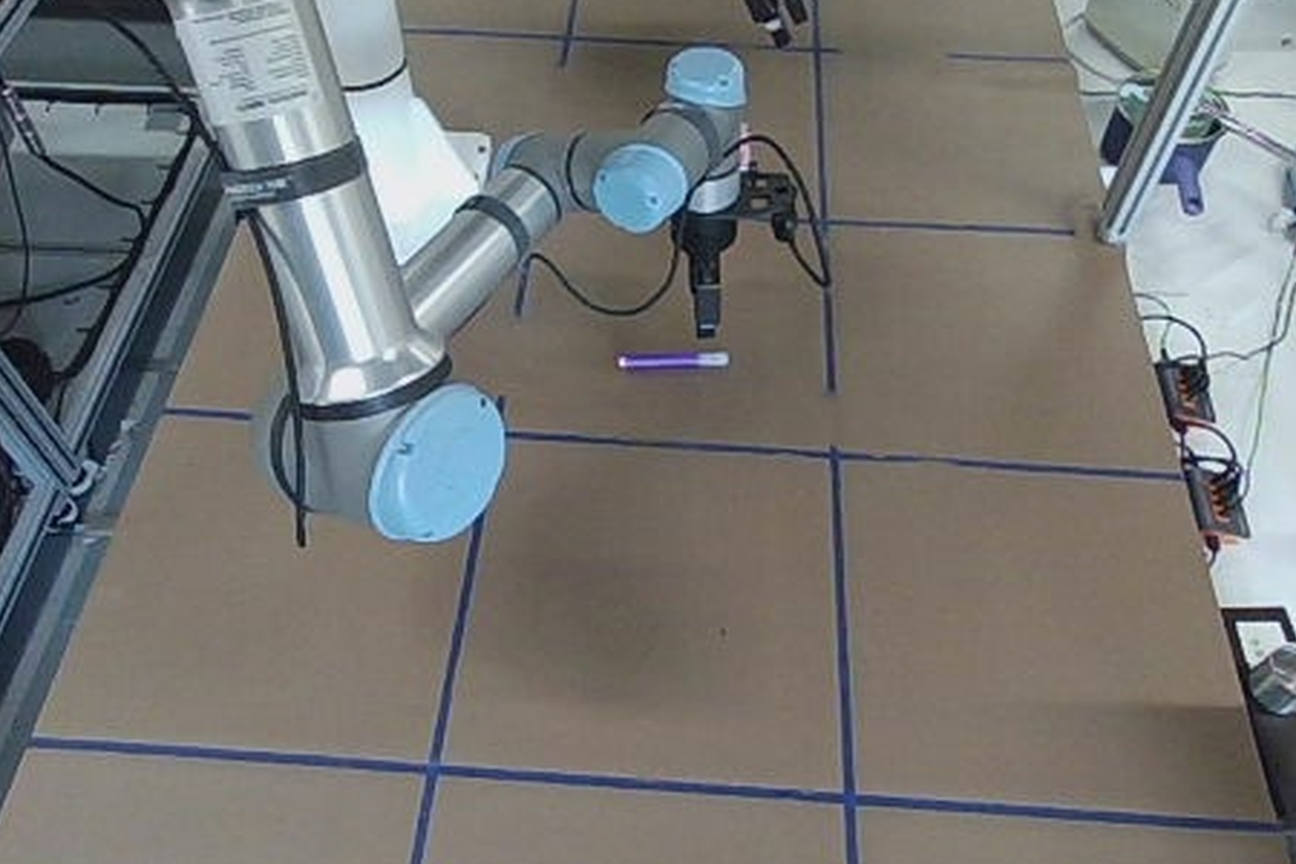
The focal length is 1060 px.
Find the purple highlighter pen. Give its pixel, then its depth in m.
(718, 358), 1.315 m
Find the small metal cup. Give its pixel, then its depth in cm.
(1291, 681), 108.9 cm
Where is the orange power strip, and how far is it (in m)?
(1188, 390), 1.379 m
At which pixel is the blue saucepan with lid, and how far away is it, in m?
(1211, 116), 1.631 m
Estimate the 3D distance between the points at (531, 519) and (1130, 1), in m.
1.40
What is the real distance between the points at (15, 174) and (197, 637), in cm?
208.8
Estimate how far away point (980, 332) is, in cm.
135.0
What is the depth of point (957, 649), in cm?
109.7
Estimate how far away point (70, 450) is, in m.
2.14
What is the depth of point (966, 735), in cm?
104.4
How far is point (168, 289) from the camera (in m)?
2.52
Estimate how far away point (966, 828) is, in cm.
99.1
